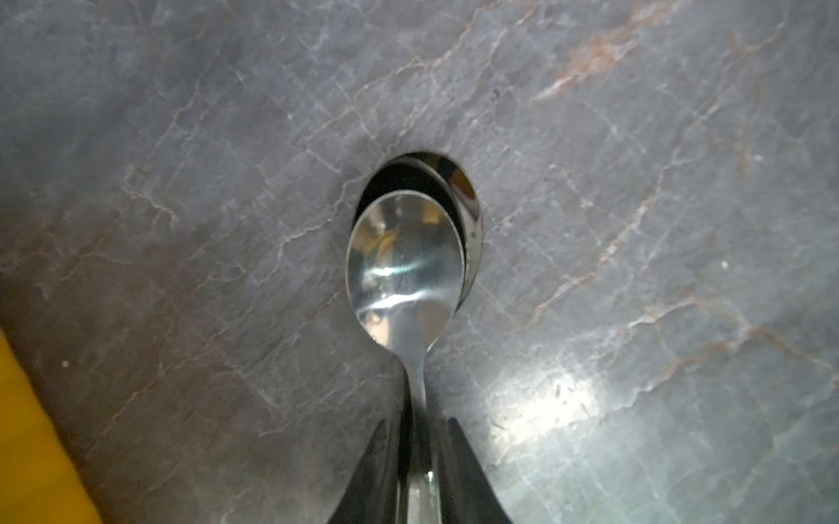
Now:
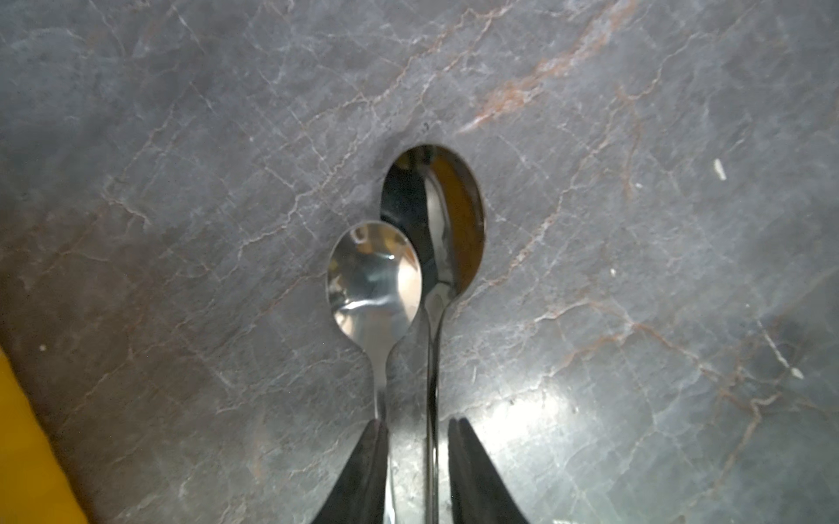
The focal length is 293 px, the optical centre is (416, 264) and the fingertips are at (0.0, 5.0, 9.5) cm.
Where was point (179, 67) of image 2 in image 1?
[204, 34]
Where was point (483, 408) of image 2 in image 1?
[568, 429]
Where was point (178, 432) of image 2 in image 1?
[217, 458]
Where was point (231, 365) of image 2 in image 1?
[274, 381]
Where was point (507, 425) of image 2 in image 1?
[596, 448]
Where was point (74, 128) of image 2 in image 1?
[89, 111]
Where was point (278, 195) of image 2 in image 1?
[322, 182]
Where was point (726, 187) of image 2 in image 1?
out of view
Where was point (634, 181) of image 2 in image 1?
[753, 152]
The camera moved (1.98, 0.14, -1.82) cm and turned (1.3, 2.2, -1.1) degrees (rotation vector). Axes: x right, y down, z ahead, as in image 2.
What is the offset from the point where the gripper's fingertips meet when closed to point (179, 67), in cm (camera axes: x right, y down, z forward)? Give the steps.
Same point in image 1: (204, 34)
Lens distortion: small
Corrected for the turn = (204, 34) rotated by (-1.3, -2.2, 1.1) degrees = (195, 34)
Parallax in y = 34 - 67 = -33 px
Pixels from centre = 34 - 264 = -230 px
Depth = (focal length × move down - pixels from centre × move ahead) / parallax = (293 × 0.14 - (-230) × (-1.82)) / (-33) = (41.02 - 418.6) / (-33) = -377.58 / (-33) = 11.4 cm
Right of the camera ≈ -9.2 cm
Down from the camera ≈ -7.2 cm
Offset = (right, down, depth) - fingertips = (-9.2, -7.2, 11.4) - (0.0, 5.0, 9.5) = (-9.2, -12.2, 1.9) cm
Would the fingertips close on that exact spot? no
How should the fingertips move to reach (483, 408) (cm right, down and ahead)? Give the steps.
Same point in image 1: (568, 429)
Lens distortion: small
Corrected for the turn = (568, 429) rotated by (-1.3, -2.2, 1.1) degrees = (553, 437)
Parallax in x = 553 - 483 = 70 px
Pixels from centre = 553 - 416 = 137 px
Depth = (focal length × move right - pixels from centre × move ahead) / parallax = (293 × 1.98 - 137 × (-1.82)) / 70 = (580.14 - (-249.34)) / 70 = 829.48 / 70 = 11.8 cm
Right of the camera ≈ 2.7 cm
Down from the camera ≈ 5.4 cm
Offset = (right, down, depth) - fingertips = (2.7, 5.4, 11.8) - (0.0, 5.0, 9.5) = (2.7, 0.4, 2.3) cm
Would the fingertips close on that exact spot? no
